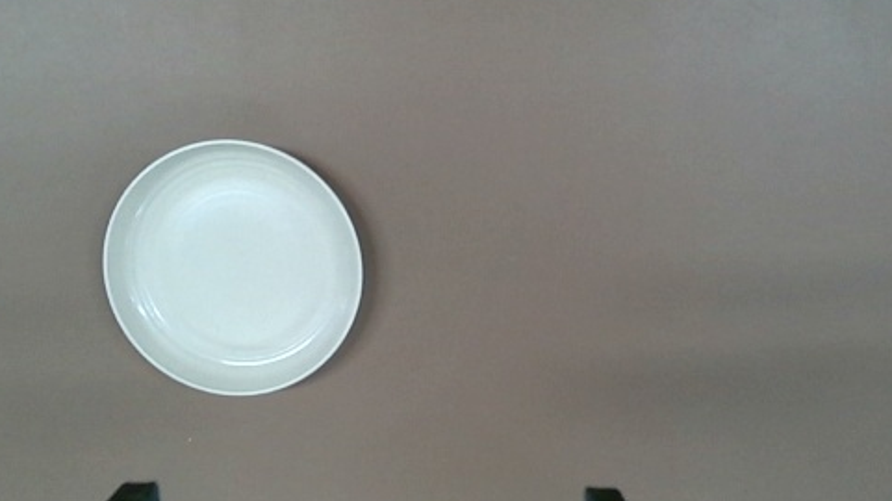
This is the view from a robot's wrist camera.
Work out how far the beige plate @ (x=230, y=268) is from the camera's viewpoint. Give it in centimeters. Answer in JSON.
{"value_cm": 56.3}

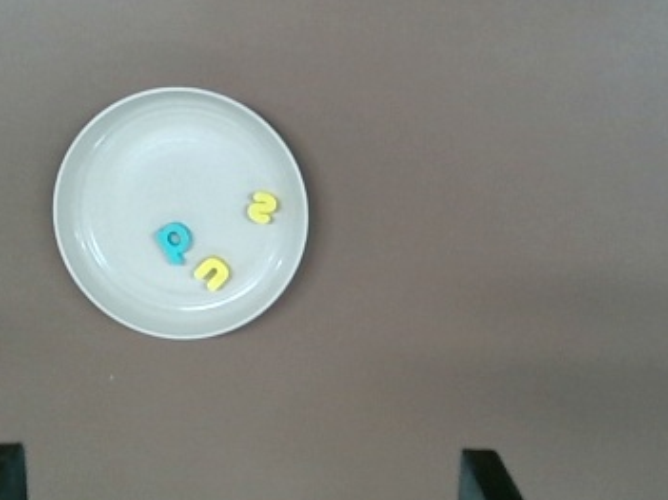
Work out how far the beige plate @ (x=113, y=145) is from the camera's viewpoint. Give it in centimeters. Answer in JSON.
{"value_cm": 57.6}

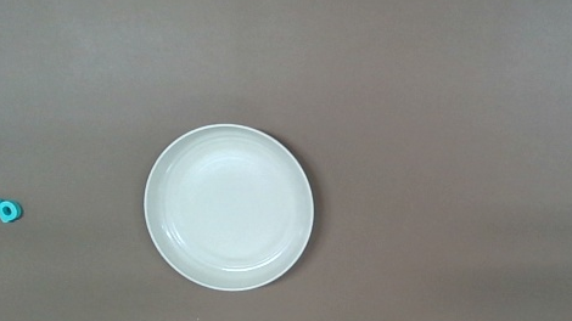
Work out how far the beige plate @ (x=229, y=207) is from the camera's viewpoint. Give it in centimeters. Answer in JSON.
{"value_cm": 56.5}

